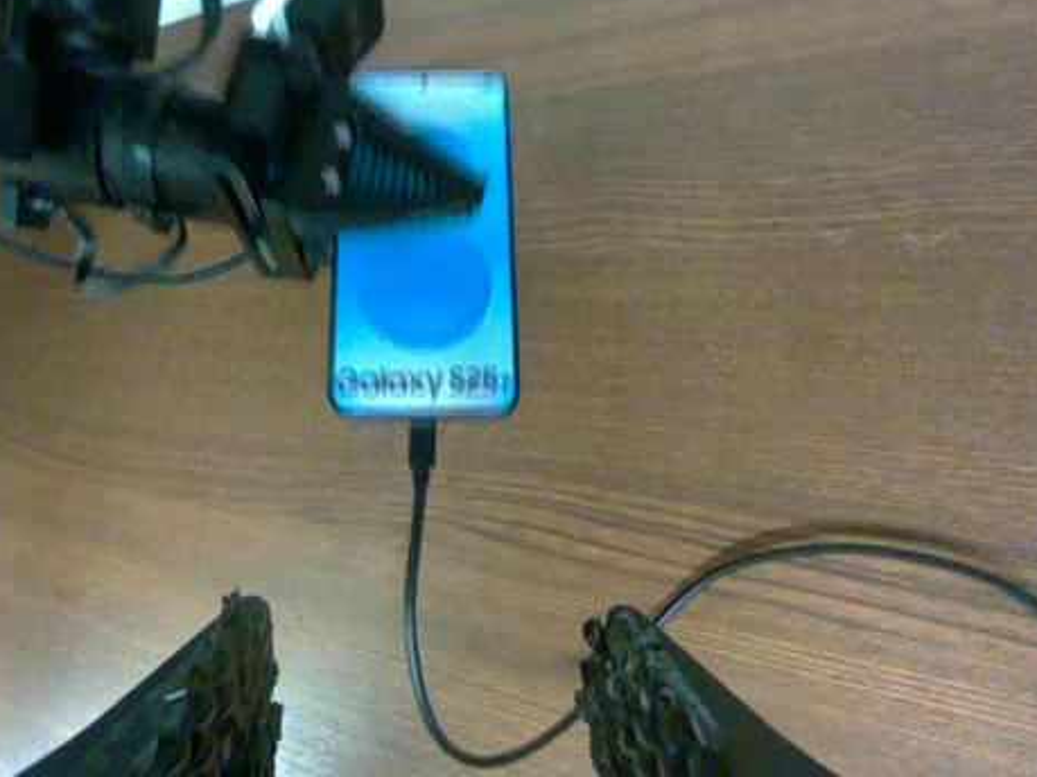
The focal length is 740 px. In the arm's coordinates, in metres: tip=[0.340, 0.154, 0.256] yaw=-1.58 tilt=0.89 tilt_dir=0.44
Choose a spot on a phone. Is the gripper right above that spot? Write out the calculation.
Phone: at (425, 272)
Going straight down, the gripper lands at: (735, 635)
Offset right in the image ~ -0.091 m
Offset up in the image ~ 0.144 m
Image right, in the arm's axes = (cos(yaw), sin(yaw)) = (cos(-1.58), sin(-1.58)) = (-0.009, -1.000)
Image up, in the arm's axes = (-sin(yaw), cos(yaw)) = (1.000, -0.009)
Move = offset right * image right + offset up * image up = -0.091 * (-0.009, -1.000) + 0.144 * (1.000, -0.009) = (0.145, 0.090) m
Target = tip + move = (0.340, 0.154) + (0.145, 0.090) = (0.485, 0.244) m
Distance to move = sqrt(0.145**2 + 0.090**2) = 0.171 m
Lined up (within 0.02 m)? 0.171 >= 0.02, so no
